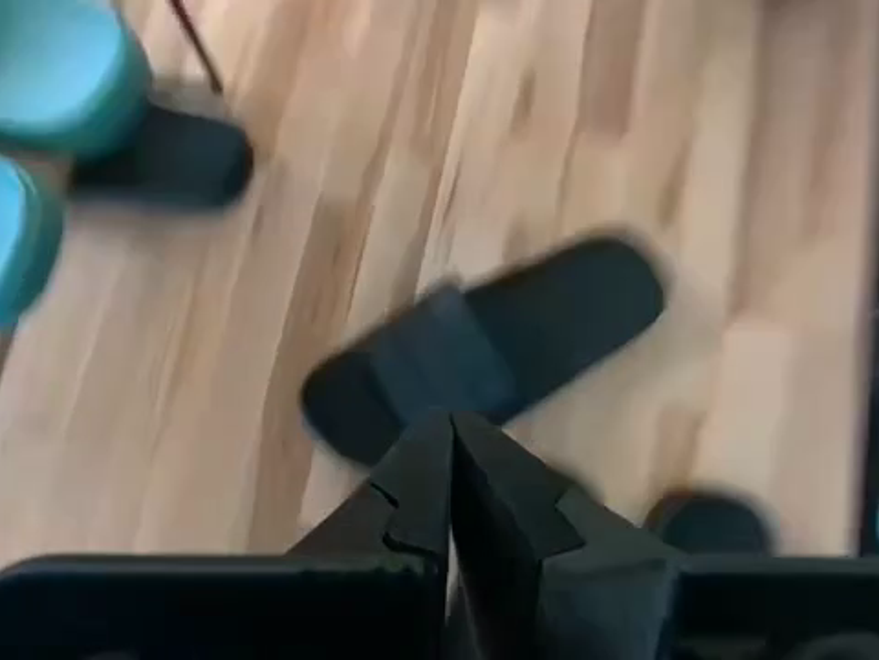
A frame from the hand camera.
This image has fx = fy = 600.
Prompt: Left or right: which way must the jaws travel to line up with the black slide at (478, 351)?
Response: To grasp the black slide at (478, 351), the jaws have to slide right.

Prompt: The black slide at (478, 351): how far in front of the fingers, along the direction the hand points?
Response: Along the gripper's pointing direction, the black slide at (478, 351) lies ahead of the fingertips by 0.241 meters.

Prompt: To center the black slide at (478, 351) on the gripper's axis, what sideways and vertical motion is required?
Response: The alignment correction needed for the black slide at (478, 351) in the gripper frame is 0.035 meters to the right and 0.076 meters down.

